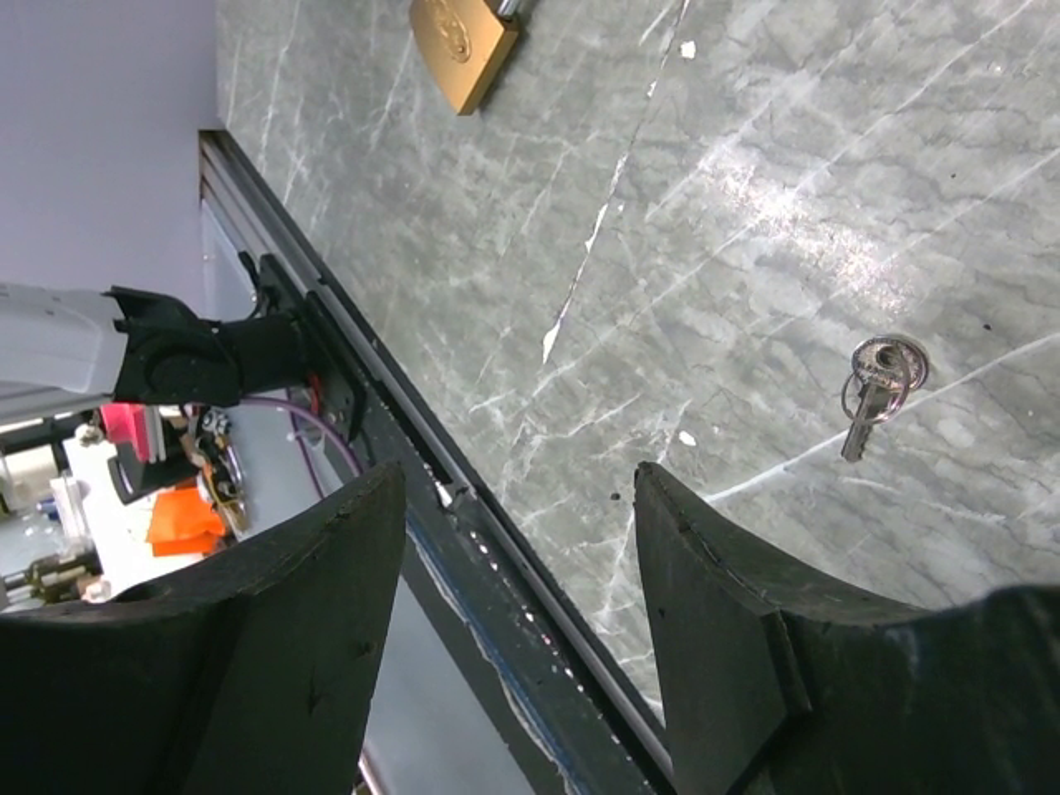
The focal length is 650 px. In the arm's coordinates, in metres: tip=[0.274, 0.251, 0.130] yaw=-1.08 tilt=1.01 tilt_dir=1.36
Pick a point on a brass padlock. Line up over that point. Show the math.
Brass padlock: pixel (466, 40)
Spot straight below the gripper: (798, 383)
Error right in the picture: about -0.163 m
Error up in the picture: about 0.128 m
Picture right, in the arm's axes = (cos(yaw), sin(yaw)) = (cos(-1.08), sin(-1.08)) = (0.471, -0.882)
Picture up, in the arm's axes = (-sin(yaw), cos(yaw)) = (0.882, 0.471)
Move = error right * picture right + error up * picture up = -0.163 * (0.471, -0.882) + 0.128 * (0.882, 0.471) = (0.036, 0.204) m
New position = tip + move = (0.274, 0.251) + (0.036, 0.204) = (0.310, 0.455) m
Distance to move = sqrt(0.036^2 + 0.204^2) = 0.207 m
Lined up to begin with (within 0.02 m)? 0.207 >= 0.02, so no
